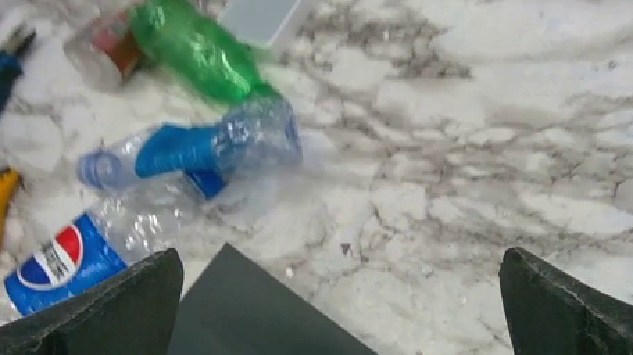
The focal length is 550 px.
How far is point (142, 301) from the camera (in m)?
0.124
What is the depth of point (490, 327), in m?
0.351
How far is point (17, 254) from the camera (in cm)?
46.9
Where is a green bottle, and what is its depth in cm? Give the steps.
Pixel: (181, 39)
Edge pixels: (183, 80), (222, 30)
Size in the image = √((222 - 183)² + (80 - 30)²) = 63 px
Physical size ≈ 5.4 cm
Depth = focal length × physical size / size in the image = 550 × 5.4 / 63 = 47.1 cm
